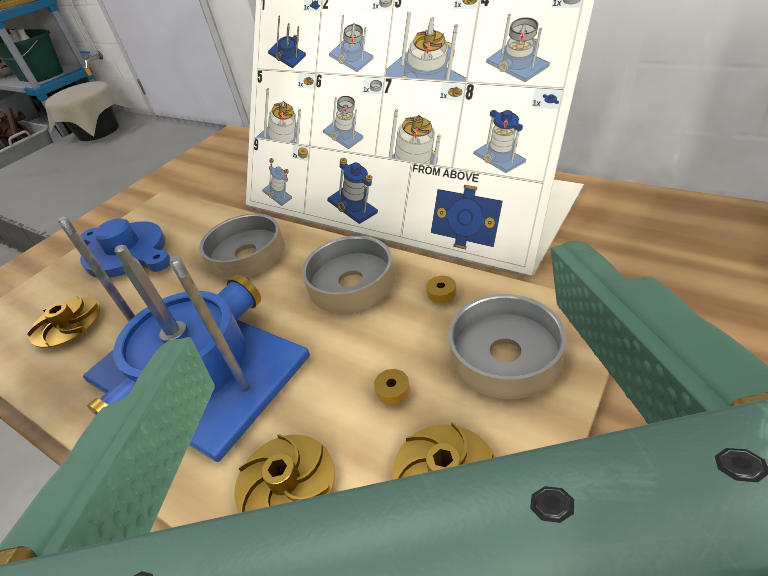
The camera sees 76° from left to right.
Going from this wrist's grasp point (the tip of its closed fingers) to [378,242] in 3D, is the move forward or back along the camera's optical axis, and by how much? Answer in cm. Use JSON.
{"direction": "forward", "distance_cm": 38.6}

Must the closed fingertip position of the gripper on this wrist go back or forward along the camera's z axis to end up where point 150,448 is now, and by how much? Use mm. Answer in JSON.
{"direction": "back", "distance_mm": 33}

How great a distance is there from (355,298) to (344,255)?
9.2cm

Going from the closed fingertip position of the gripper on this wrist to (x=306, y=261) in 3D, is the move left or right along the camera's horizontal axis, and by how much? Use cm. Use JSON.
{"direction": "left", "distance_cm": 8.0}

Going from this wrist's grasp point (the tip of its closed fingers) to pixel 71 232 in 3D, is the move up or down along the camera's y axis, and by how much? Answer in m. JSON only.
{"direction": "up", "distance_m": 0.056}

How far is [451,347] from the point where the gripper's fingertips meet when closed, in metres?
0.27

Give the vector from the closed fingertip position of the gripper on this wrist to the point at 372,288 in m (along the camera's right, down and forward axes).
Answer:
(-0.008, -0.009, 0.338)

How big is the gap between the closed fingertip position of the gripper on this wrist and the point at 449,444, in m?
0.23

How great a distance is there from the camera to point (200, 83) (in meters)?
2.64

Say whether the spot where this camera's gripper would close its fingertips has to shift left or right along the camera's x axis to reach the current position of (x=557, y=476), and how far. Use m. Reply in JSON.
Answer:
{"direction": "right", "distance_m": 0.024}

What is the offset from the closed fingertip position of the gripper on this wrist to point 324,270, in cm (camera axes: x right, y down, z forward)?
(-6.3, -2.9, 39.9)

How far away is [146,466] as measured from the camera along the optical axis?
11.6 cm

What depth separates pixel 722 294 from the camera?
465 millimetres

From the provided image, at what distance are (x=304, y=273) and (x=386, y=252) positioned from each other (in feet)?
0.29

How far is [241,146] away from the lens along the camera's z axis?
88.1 centimetres

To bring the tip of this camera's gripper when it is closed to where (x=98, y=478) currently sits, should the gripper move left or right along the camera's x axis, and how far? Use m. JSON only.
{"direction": "left", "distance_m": 0.055}

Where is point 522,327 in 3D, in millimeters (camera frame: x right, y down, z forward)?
(125, 36, 447)

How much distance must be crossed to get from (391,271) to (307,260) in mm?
94

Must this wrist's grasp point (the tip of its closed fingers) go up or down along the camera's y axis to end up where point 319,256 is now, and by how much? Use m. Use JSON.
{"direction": "up", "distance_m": 0.045}

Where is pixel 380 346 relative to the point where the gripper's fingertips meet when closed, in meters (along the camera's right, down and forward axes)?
(0.000, 0.045, 0.312)
